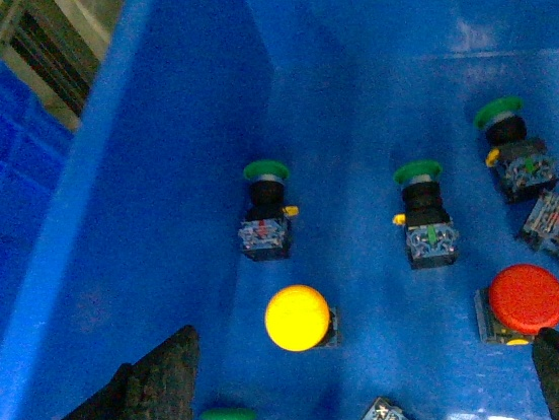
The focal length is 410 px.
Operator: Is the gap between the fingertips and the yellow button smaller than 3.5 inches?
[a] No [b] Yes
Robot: a
